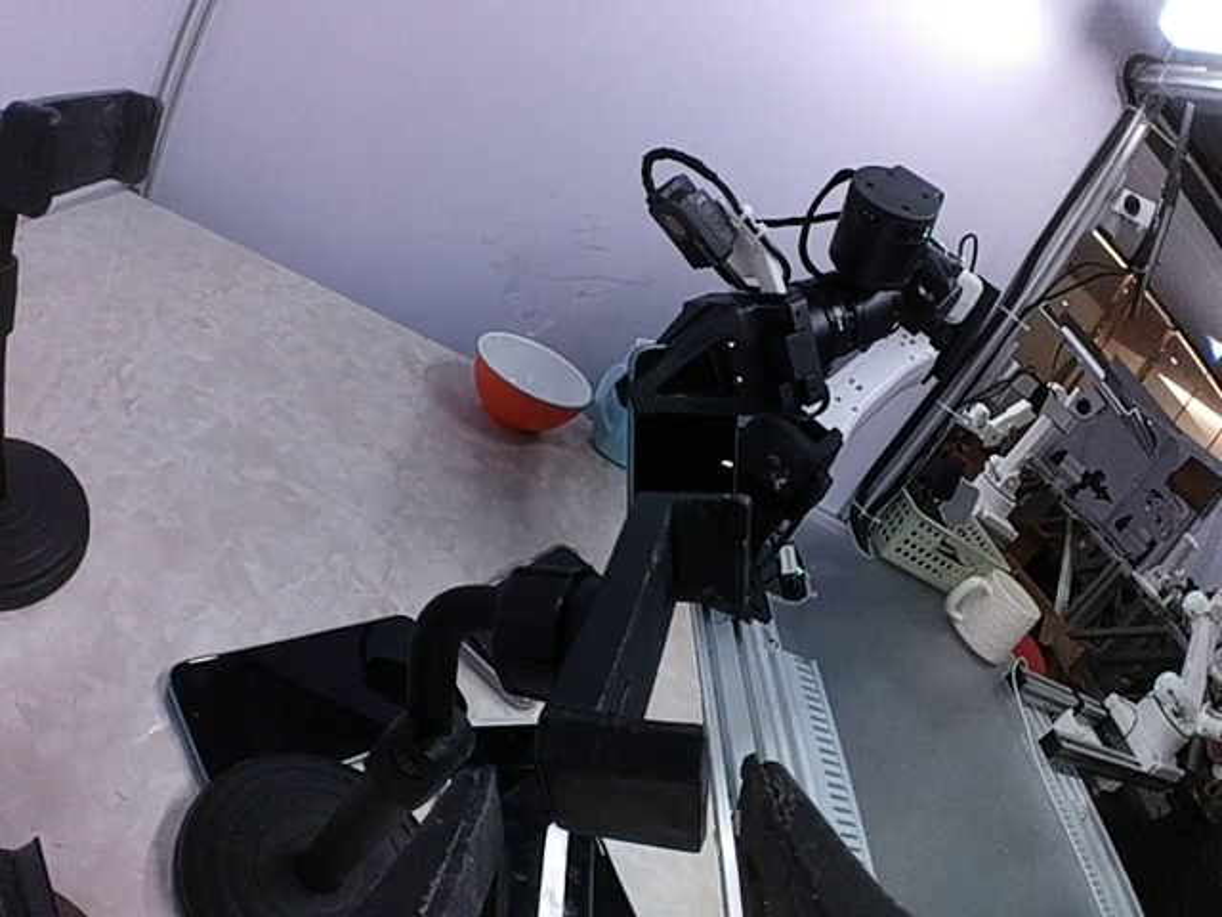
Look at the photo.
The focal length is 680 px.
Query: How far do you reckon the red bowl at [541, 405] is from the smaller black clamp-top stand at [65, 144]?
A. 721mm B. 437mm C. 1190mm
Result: B.
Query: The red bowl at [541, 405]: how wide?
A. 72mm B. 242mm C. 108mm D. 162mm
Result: C.
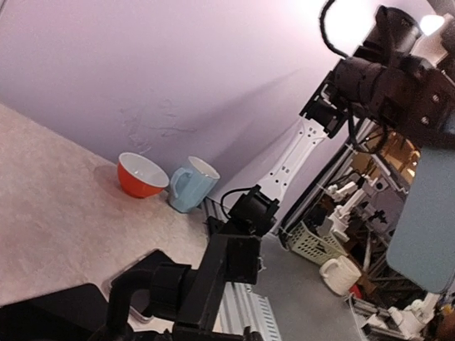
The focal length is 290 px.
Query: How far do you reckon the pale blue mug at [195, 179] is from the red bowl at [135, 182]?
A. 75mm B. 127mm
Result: B.
